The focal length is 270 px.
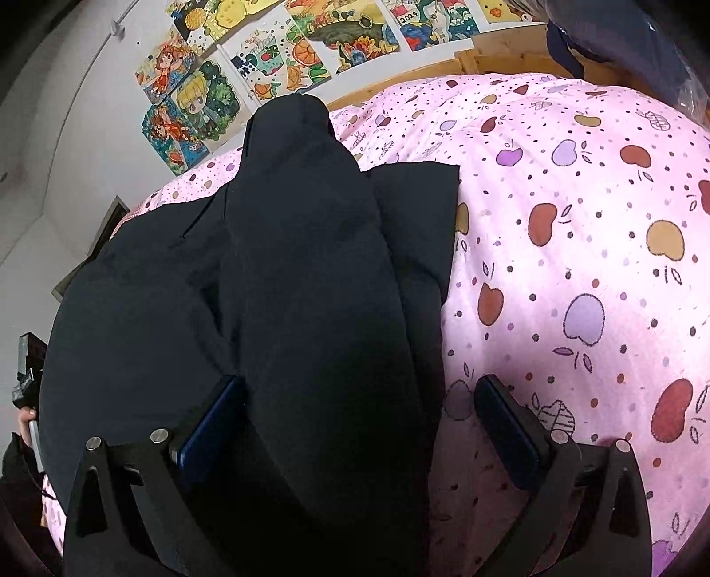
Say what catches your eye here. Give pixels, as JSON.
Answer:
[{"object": "bed", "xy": [577, 221]}, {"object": "apple-print sheet", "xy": [577, 266]}, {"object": "wall drawings", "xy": [275, 58]}]

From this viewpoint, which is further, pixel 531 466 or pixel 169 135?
pixel 169 135

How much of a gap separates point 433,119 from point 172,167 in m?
1.211

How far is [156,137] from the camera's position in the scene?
78.7 cm

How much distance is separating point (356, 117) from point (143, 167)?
1.231m

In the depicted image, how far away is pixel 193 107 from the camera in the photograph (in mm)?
714

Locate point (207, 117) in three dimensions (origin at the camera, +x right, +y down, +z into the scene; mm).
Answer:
(-564, -693, 755)

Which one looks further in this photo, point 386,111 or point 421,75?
point 421,75

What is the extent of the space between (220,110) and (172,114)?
241mm

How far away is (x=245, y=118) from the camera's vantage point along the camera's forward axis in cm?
77.5

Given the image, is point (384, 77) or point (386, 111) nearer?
point (386, 111)

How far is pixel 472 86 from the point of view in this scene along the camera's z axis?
197mm

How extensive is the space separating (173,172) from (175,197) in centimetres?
81.7

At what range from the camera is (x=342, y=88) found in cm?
70.0

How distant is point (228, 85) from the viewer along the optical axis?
0.669 meters

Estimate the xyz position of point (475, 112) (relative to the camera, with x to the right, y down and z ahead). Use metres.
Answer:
(0.096, -0.151, 0.168)

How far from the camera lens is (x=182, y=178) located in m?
0.408

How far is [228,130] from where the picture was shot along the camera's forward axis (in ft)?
2.642
